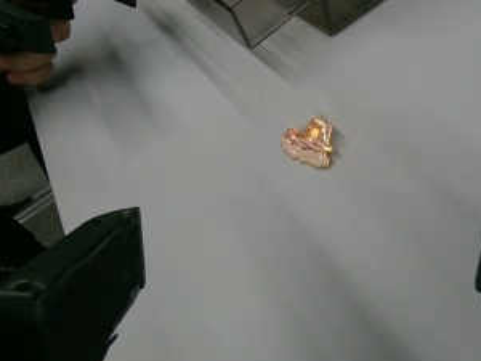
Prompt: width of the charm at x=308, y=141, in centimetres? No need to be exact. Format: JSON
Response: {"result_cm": 3}

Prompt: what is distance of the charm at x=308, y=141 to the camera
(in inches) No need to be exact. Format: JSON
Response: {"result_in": 8}

